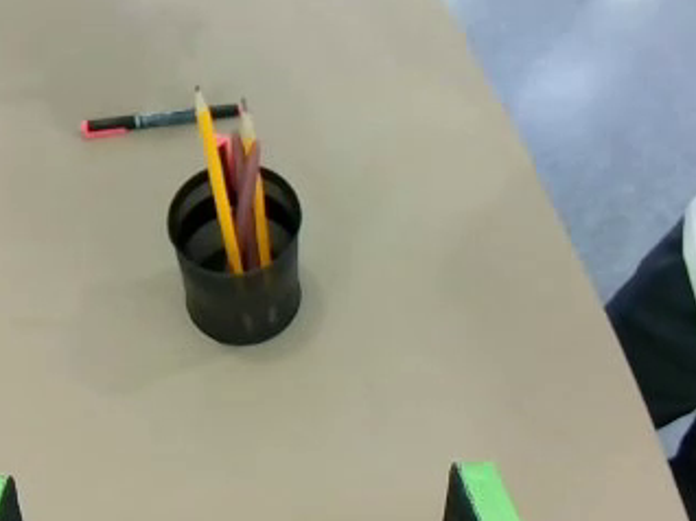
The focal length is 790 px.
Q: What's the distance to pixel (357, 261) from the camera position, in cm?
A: Approximately 58.0 cm.
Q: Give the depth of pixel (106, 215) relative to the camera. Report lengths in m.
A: Approximately 0.591 m.
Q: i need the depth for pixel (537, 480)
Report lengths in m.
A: Approximately 0.501 m.
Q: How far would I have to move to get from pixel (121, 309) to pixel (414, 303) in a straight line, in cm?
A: Approximately 20.9 cm.
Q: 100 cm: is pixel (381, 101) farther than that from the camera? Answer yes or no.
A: No.
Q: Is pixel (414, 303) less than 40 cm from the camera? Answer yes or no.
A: No.
